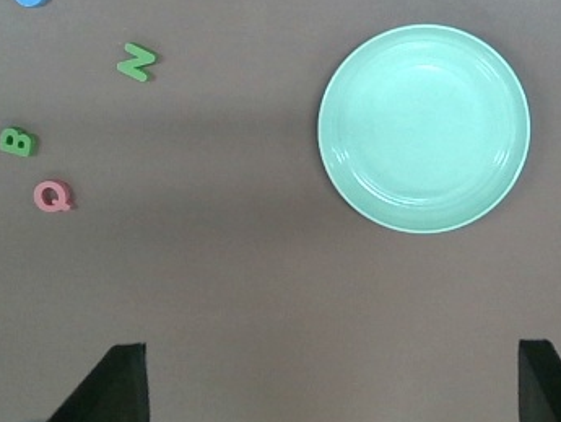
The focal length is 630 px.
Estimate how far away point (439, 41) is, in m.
0.589
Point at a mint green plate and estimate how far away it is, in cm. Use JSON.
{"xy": [423, 132], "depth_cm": 60.9}
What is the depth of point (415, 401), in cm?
65.6
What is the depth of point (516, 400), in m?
0.653
